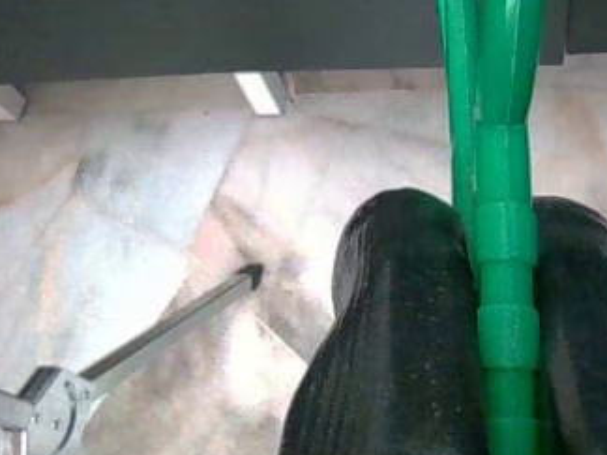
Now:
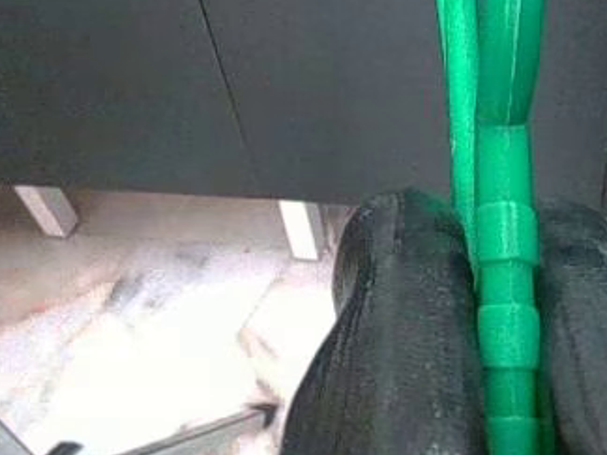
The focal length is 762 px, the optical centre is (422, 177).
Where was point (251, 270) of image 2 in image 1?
[215, 133]
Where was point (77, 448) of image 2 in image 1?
[56, 371]
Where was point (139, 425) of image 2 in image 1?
[130, 307]
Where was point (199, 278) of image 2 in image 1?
[163, 148]
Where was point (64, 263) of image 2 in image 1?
[22, 147]
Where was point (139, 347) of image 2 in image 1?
[115, 228]
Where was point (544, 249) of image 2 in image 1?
on the gripper
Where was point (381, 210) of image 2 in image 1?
on the gripper
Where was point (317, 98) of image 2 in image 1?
out of view
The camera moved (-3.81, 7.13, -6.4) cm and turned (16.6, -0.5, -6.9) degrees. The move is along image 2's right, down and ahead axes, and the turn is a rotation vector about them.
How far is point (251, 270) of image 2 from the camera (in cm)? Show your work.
Match in image 1: (215, 133)
Lens distortion: small
Corrected for the turn = (215, 133) rotated by (-16.6, 0.5, 6.9) degrees = (211, 331)
Parallax in y = 331 - 270 = 61 px
Pixels from centre = 331 - 177 = 154 px
Depth = (focal length · move down - pixels from centre · move ahead) / parallax = (762 · 7.13 - 154 · (-6.4)) / 61 = (5433.06 - (-985.6)) / 61 = 6418.66 / 61 = 105.2 cm
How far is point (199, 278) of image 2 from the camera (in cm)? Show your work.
Match in image 1: (163, 148)
Lens distortion: small
Corrected for the turn = (163, 148) rotated by (-16.6, 0.5, 6.9) degrees = (156, 340)
Parallax in y = 340 - 278 = 62 px
Pixels from centre = 340 - 177 = 163 px
Depth = (focal length · move down - pixels from centre · move ahead) / parallax = (762 · 7.13 - 163 · (-6.4)) / 62 = (5433.06 - (-1043.2)) / 62 = 6476.26 / 62 = 104.5 cm
